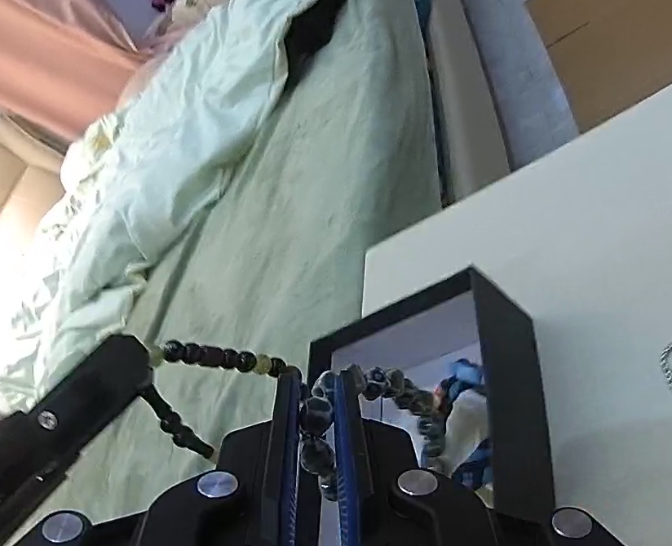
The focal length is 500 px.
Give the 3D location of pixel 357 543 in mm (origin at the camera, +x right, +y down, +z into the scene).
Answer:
(4, 44, 73)

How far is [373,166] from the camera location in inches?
19.01

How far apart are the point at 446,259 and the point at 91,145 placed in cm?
147.1

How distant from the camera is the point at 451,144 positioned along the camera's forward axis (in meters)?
0.671

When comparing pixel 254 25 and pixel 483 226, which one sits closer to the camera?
pixel 483 226

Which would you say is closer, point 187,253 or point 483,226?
point 483,226

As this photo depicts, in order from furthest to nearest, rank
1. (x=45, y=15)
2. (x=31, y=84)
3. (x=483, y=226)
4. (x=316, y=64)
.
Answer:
(x=31, y=84), (x=45, y=15), (x=316, y=64), (x=483, y=226)

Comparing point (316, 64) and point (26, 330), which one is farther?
point (26, 330)

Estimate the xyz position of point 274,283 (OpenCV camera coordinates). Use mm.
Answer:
(-59, 10, 482)

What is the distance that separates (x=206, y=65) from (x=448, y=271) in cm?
108.7

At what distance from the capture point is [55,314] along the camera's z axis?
3.203ft

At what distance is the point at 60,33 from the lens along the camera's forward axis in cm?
170.5

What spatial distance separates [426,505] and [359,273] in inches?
12.90

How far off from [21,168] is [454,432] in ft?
8.598

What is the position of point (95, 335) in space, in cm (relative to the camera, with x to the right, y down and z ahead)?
(-45.3, 12.1, 86.5)

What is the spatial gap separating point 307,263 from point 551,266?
242 millimetres

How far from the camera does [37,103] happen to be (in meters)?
2.028

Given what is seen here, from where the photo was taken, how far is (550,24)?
1.036 meters

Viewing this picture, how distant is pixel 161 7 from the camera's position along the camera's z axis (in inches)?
86.08

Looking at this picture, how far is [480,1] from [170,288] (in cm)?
126.3

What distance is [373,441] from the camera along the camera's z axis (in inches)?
3.93

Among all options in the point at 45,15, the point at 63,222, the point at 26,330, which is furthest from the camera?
the point at 45,15

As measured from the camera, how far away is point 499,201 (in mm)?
306
